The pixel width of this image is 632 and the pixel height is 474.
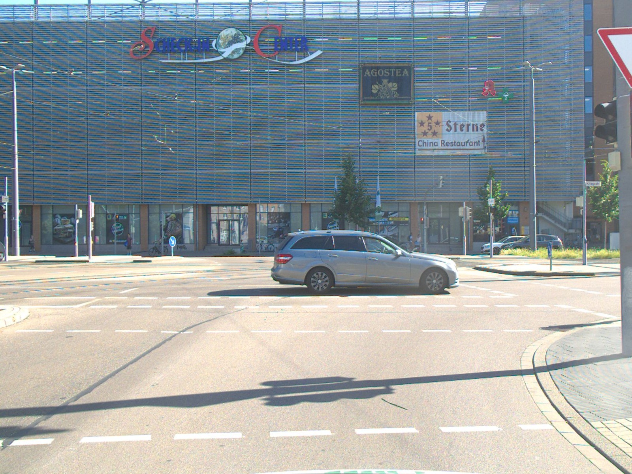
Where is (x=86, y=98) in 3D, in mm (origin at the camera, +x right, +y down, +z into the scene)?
(-22675, -12993, 63861)

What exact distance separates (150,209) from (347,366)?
194ft

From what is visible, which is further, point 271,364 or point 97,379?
point 271,364

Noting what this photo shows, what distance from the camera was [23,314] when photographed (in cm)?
1095

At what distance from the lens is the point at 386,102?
6194 cm

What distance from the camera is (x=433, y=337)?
31.7 feet

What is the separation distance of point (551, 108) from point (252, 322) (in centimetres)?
5733

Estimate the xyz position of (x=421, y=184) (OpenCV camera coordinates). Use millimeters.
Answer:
(10367, -4936, 62124)

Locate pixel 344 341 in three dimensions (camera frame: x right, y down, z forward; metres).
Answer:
(0.41, 1.44, 9.19)

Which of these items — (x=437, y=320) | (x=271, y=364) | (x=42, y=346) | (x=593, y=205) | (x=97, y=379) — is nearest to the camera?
(x=97, y=379)

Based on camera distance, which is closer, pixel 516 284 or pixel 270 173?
pixel 516 284

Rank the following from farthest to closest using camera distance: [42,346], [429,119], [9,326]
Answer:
[429,119] → [9,326] → [42,346]

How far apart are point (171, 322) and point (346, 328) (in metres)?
2.92

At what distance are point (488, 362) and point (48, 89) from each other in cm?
6487

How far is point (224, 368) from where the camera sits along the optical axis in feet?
24.1

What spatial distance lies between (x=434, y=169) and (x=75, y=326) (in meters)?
54.5

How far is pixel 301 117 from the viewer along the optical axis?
62.8m

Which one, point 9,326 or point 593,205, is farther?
point 593,205

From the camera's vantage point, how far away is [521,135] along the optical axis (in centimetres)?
6152

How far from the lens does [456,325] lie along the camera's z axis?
10.8 m

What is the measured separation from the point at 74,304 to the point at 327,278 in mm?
5746

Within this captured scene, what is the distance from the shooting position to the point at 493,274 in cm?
2247

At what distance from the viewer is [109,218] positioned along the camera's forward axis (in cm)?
6434
